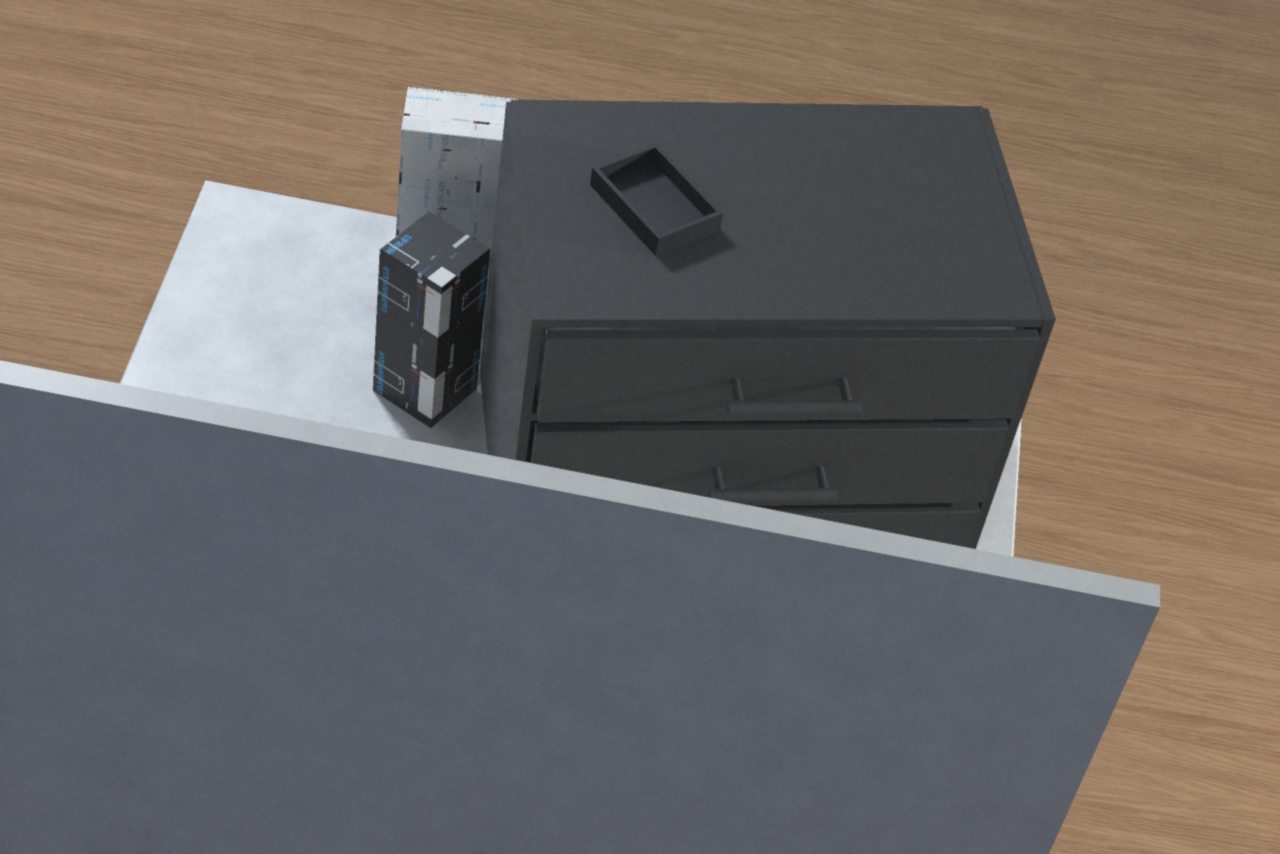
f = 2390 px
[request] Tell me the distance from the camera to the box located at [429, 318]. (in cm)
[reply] Approximately 221 cm.
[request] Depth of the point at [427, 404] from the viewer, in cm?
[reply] It's 230 cm away.
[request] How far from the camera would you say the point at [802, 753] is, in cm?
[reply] Depth: 183 cm.
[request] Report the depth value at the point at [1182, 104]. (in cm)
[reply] I'd estimate 402 cm.
